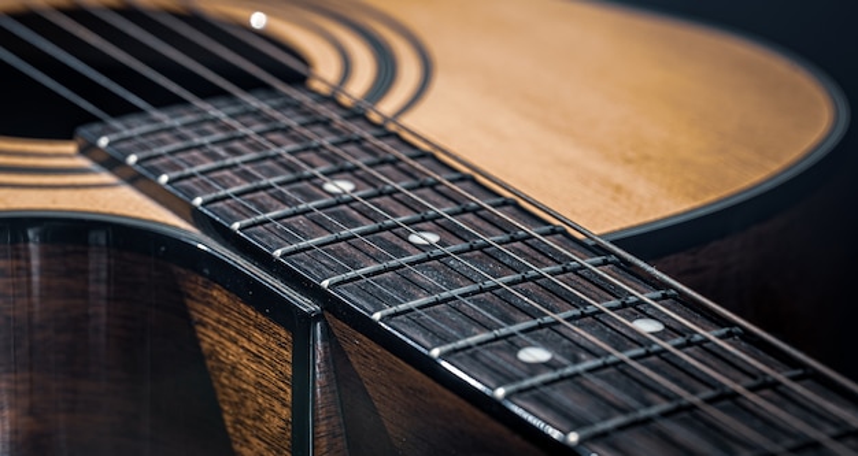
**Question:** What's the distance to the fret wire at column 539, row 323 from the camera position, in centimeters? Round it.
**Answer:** Around 35 centimeters

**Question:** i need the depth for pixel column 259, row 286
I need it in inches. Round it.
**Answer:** Around 15 inches

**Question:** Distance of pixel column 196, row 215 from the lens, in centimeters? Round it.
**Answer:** Around 40 centimeters

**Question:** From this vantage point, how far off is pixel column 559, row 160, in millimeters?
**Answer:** Around 452 millimeters

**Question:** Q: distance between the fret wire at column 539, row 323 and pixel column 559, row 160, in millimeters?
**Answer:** Around 109 millimeters

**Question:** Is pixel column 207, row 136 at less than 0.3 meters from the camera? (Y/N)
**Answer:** N

